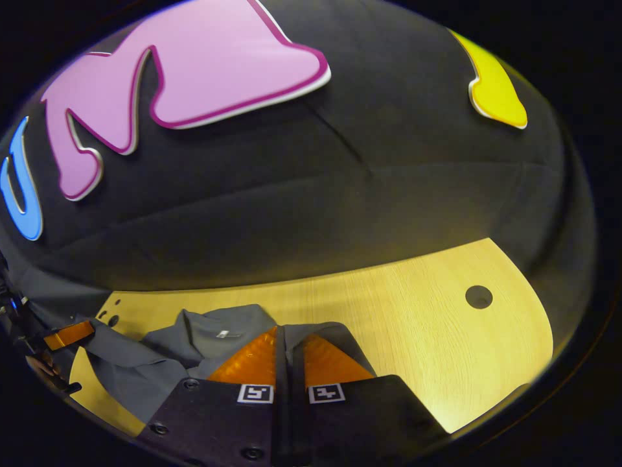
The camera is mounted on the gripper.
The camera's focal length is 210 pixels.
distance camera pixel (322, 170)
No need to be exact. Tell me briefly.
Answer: The camera is 20 centimetres from pixel (322, 170).
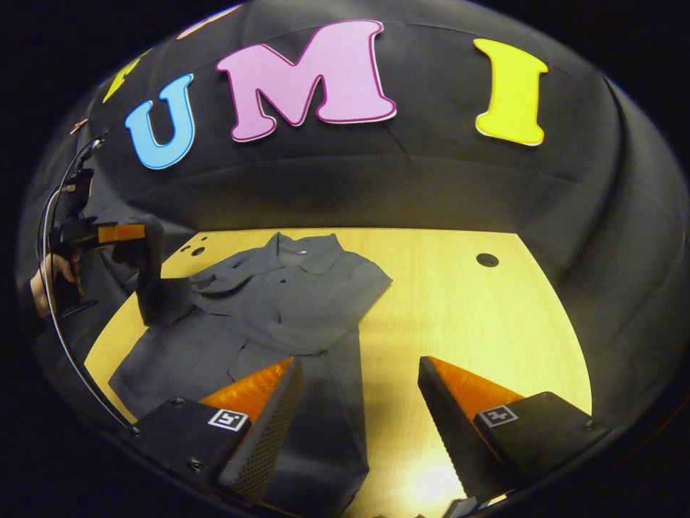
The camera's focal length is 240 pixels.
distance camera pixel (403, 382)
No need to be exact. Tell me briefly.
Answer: The camera is 26 centimetres from pixel (403, 382).
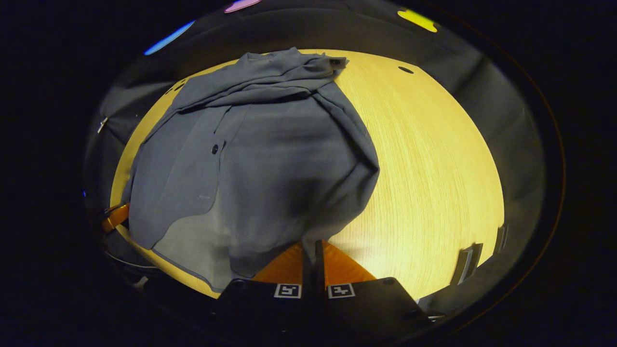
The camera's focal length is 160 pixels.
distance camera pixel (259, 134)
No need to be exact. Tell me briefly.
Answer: The camera is 20 centimetres from pixel (259, 134).
